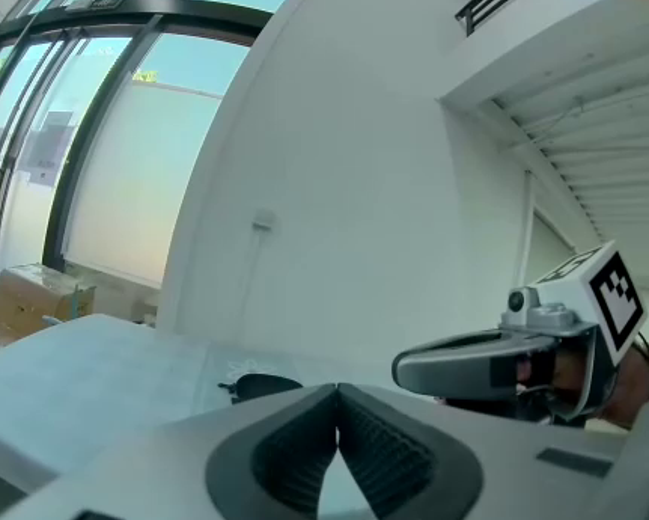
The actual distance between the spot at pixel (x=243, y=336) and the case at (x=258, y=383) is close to 57.1 cm.
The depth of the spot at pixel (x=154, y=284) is 124.7 cm.
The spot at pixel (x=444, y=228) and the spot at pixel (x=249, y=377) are 131.5 cm apart.
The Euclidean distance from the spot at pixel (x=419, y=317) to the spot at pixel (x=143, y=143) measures 204.3 cm.
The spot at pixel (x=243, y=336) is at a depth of 101.7 cm.
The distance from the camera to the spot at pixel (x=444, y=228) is 129.5 cm.
